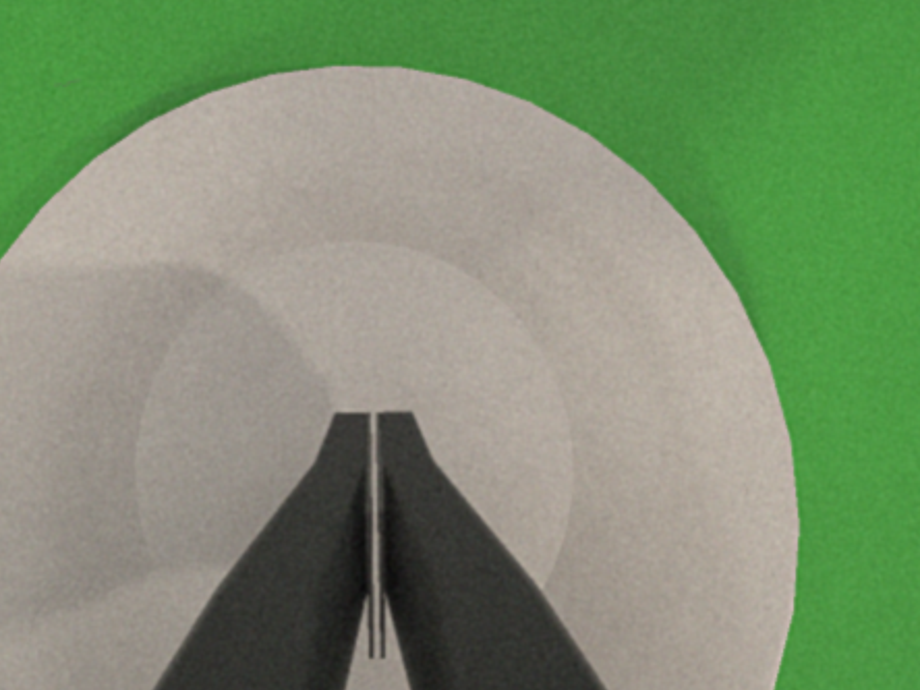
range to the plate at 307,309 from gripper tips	4.5 cm.
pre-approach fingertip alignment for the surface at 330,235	Left: 1.0 cm, up: 3.2 cm.
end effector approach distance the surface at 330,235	4.6 cm.
